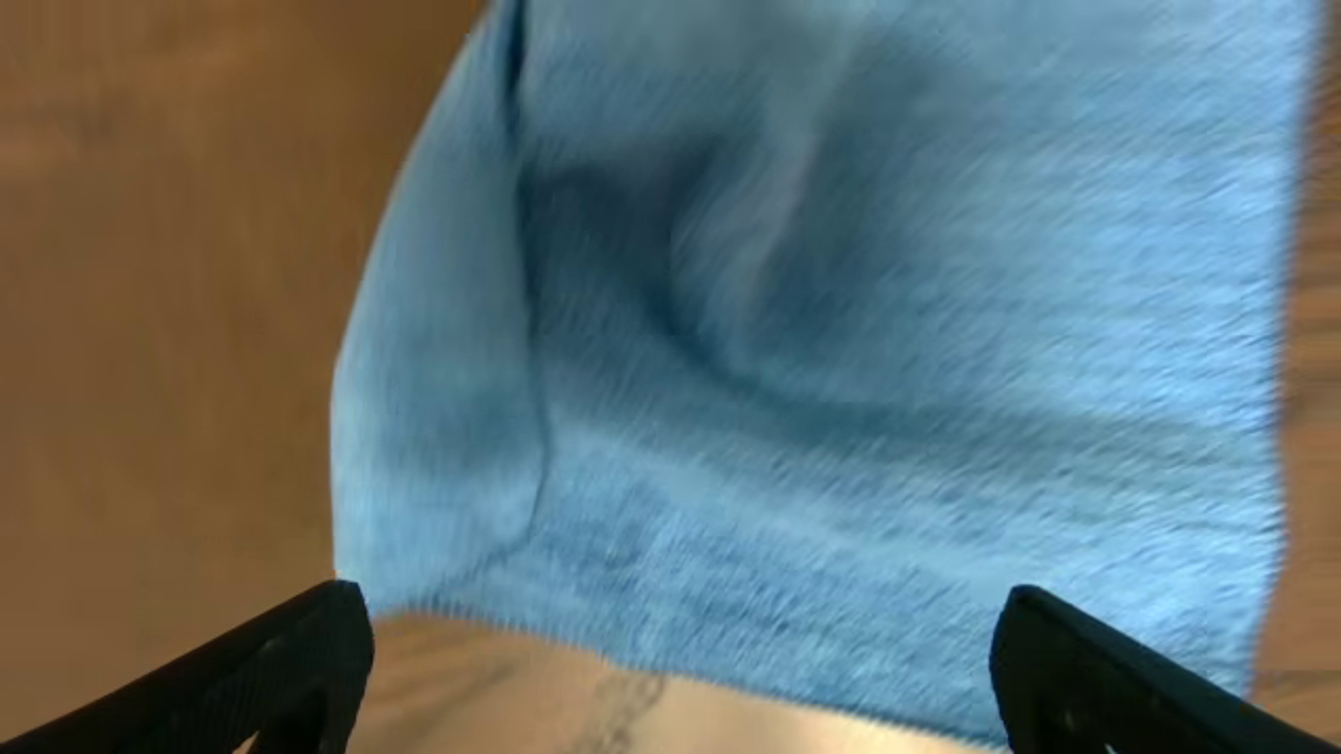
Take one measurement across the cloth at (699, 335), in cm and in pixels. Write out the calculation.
Actual size ≈ 21.8 cm
Opposite edges: (355, 308), (1272, 380)
Size in the image = √((1272 - 355)² + (380 - 308)²) = 920 px
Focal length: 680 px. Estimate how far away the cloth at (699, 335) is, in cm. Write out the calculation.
Depth = focal length · actual size / size in the image = 680 · 21.8 / 920 = 16.1 cm
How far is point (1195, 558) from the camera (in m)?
0.168
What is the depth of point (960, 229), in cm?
16.8
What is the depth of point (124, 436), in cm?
19.6
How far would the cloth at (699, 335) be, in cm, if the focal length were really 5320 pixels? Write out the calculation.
Depth = focal length · actual size / size in the image = 5320 · 21.8 / 920 = 126.1 cm
